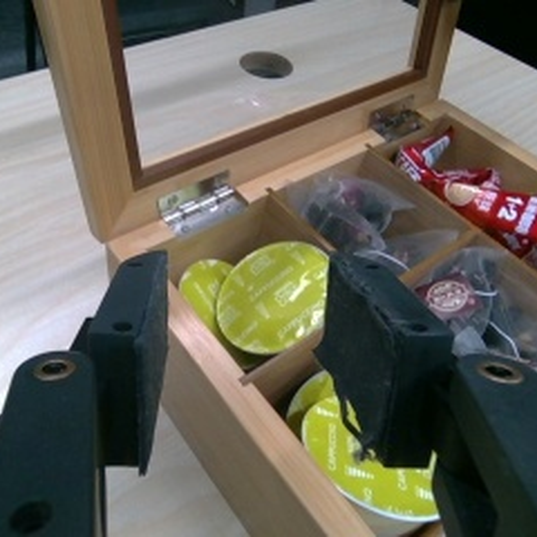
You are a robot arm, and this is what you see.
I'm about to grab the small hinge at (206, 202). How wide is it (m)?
My estimate is 0.018 m.
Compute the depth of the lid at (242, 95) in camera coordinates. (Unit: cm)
About 41.4 cm.
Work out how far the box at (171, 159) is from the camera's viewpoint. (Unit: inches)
Somewhere near 8.2 in.
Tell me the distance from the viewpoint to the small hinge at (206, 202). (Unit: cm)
Roughly 21.8 cm.
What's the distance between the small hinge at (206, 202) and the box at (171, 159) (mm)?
25 mm
